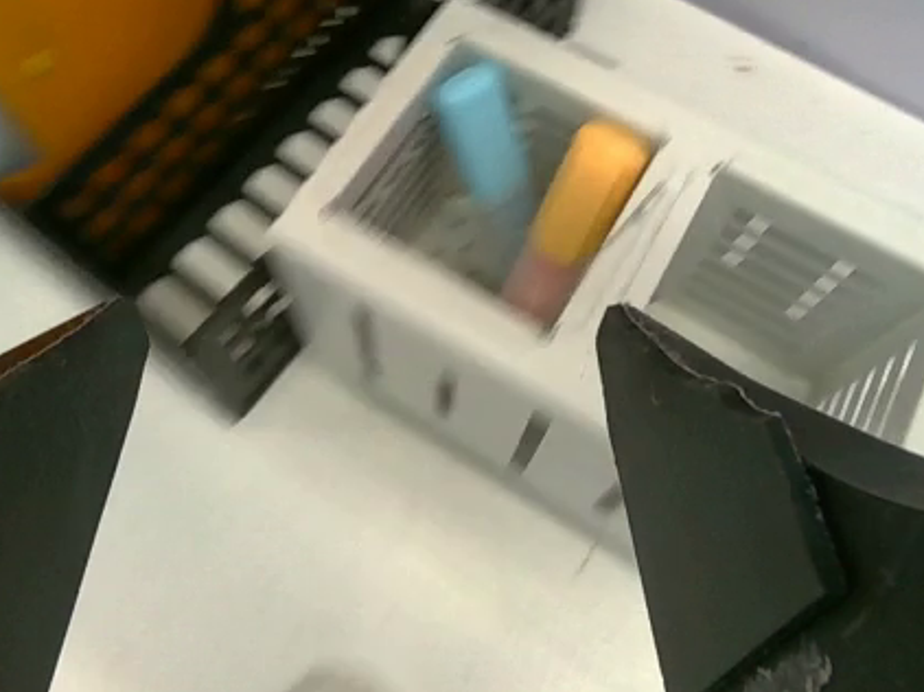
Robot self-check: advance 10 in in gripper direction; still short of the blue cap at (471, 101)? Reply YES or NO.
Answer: NO.
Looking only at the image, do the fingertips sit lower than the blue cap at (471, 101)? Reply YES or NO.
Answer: YES.
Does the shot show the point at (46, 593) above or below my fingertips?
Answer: In the shot, the point at (46, 593) is below the fingertips.
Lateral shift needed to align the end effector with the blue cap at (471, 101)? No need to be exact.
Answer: Around 1 in to the right.
